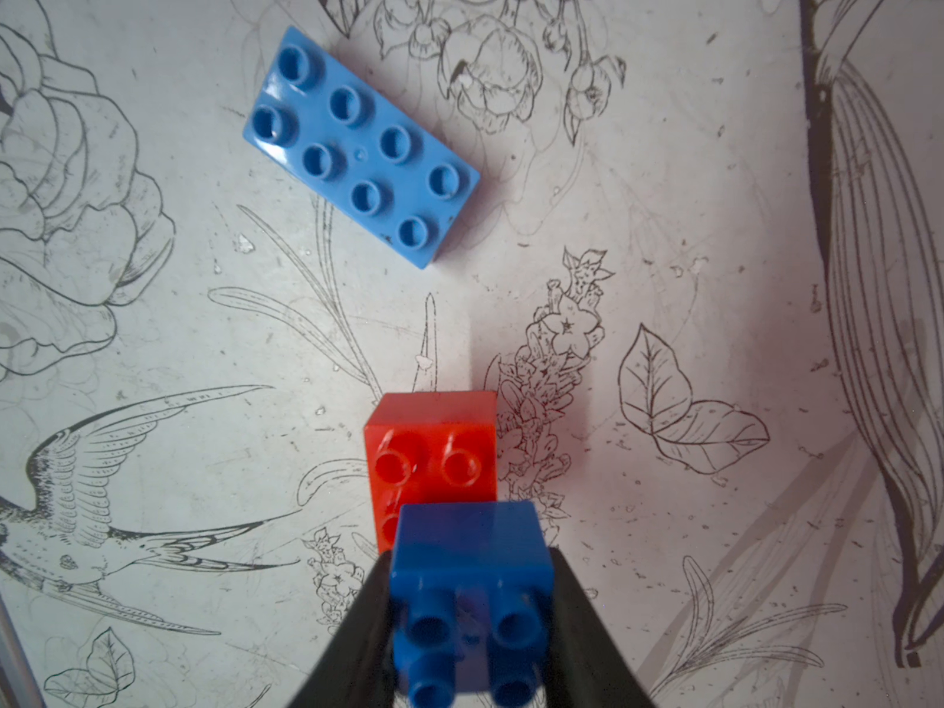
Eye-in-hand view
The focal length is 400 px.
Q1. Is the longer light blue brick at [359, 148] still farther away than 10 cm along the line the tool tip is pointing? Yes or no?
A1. no

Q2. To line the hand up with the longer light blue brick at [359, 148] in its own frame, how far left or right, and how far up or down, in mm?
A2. Aligning the claw with the longer light blue brick at [359, 148] in the end effector's frame takes 33 mm to the left and 84 mm up.

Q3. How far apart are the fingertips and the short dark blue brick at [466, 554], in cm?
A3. The short dark blue brick at [466, 554] is 1.9 cm away.

